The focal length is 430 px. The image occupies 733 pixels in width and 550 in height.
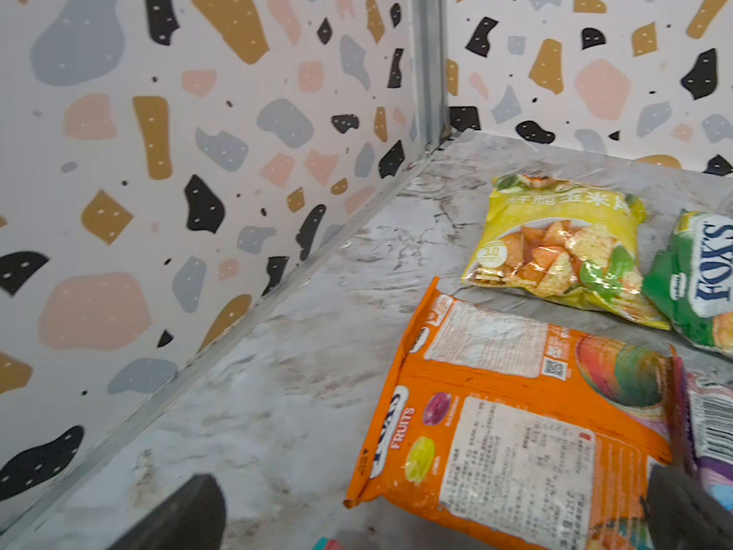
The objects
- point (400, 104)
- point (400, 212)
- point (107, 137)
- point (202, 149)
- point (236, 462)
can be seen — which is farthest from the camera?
point (400, 104)

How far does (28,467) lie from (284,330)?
161 millimetres

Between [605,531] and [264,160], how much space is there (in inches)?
13.35

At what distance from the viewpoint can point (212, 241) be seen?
0.359m

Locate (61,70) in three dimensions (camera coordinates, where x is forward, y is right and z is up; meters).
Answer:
(0.256, -0.161, 0.105)

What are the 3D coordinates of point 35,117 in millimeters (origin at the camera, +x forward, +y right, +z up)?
(254, -171, 79)

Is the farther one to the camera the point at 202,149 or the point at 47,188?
the point at 202,149

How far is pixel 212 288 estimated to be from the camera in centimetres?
36.9

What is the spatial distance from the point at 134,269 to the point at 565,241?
28.7cm

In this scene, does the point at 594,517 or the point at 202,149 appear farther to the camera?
the point at 202,149

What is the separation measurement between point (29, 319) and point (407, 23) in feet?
1.380

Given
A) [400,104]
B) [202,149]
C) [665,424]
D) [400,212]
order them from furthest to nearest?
[400,104], [400,212], [202,149], [665,424]

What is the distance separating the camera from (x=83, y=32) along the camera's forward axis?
259 millimetres

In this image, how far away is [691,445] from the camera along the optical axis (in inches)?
6.18

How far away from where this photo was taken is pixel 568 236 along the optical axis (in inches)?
10.31

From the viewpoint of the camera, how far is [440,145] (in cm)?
49.9

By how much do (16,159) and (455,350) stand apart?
0.814 ft

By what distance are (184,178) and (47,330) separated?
11.7 cm

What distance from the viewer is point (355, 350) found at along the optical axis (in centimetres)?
28.2

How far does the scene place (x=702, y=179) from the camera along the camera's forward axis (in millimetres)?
349

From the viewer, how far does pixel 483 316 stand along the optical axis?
254 mm

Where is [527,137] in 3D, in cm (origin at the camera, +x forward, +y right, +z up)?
(47.2, 19.1, 15.1)
